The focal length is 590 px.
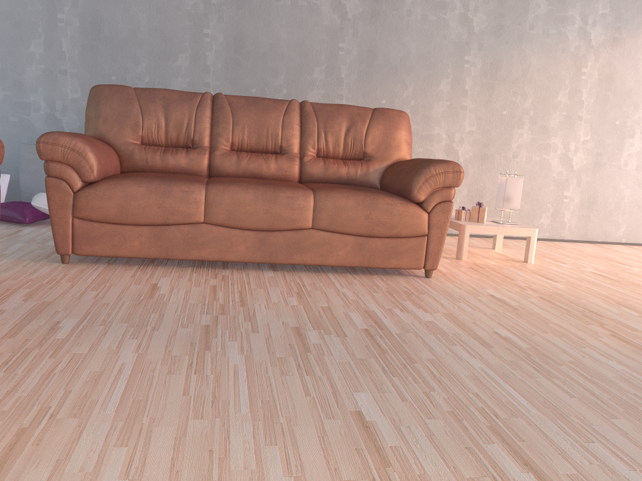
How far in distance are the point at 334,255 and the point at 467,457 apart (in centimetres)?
187

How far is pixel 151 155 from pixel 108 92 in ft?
1.63

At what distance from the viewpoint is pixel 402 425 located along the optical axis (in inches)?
58.9

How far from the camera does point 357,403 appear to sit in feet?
5.26

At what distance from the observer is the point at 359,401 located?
5.31 feet

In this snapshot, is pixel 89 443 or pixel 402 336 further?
pixel 402 336

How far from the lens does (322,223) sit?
3.11m

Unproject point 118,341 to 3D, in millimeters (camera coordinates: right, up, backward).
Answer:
(-665, -331, -1936)

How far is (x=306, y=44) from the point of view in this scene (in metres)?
4.65

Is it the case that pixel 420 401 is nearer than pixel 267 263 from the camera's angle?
Yes

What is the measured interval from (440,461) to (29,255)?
2.57m

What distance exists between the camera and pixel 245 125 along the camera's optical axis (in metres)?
3.66

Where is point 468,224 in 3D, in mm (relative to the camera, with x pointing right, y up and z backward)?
(983, 106, -3944)

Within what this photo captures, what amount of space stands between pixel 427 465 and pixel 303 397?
0.42 metres

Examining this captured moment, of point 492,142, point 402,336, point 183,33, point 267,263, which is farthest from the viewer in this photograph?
point 492,142

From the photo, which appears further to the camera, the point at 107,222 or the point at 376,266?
the point at 376,266

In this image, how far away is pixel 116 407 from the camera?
147cm

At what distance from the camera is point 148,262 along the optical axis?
315cm

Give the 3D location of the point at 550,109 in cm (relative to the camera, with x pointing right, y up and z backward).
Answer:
(195, 111, -506)

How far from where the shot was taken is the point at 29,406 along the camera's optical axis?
1440 mm

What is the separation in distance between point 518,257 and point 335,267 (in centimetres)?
159

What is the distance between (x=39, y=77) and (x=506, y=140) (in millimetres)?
3731

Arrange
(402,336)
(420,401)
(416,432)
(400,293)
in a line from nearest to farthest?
1. (416,432)
2. (420,401)
3. (402,336)
4. (400,293)
